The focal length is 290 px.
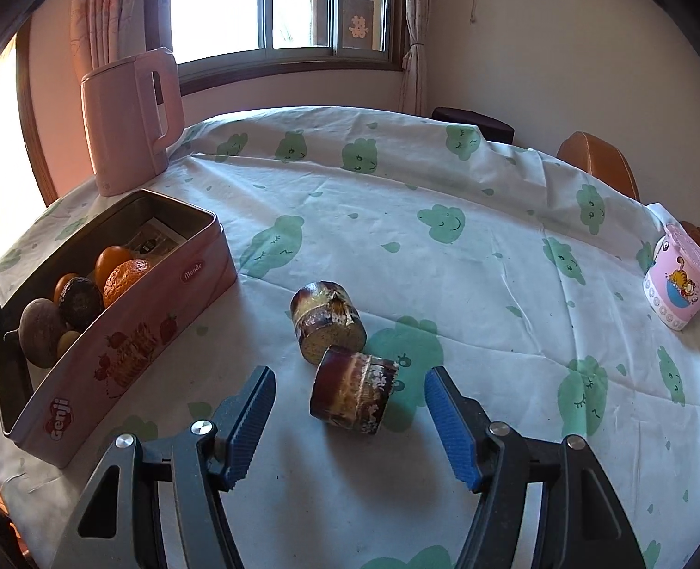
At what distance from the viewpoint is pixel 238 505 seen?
8.7cm

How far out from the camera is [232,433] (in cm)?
6.6

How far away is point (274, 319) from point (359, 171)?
0.219 metres

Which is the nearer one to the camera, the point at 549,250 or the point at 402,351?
the point at 402,351

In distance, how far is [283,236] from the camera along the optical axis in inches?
8.53

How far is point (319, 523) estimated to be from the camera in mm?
85

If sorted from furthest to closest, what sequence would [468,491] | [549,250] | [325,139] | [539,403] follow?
[325,139]
[549,250]
[539,403]
[468,491]

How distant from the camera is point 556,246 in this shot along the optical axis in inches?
8.90

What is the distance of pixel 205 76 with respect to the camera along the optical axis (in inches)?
33.01

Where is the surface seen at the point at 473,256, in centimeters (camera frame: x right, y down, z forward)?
(9.7, -2.3, 20.7)

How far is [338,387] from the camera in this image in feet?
0.335

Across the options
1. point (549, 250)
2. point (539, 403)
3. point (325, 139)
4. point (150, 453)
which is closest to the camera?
point (150, 453)

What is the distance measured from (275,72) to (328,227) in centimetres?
134.7

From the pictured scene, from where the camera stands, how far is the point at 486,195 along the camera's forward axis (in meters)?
0.269

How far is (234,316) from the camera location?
162 millimetres

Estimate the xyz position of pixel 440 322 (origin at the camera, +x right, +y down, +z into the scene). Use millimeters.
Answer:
(54, 22, 161)

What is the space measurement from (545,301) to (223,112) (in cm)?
134.1

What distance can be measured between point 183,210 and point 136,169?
10.62 inches

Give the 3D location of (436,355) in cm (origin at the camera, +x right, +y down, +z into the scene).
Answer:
(4.7, 3.8, 14.5)

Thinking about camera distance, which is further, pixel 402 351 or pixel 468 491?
pixel 402 351

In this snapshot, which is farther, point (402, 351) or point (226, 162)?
point (226, 162)

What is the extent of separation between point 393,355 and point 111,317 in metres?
0.151

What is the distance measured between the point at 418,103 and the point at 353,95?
2.058ft
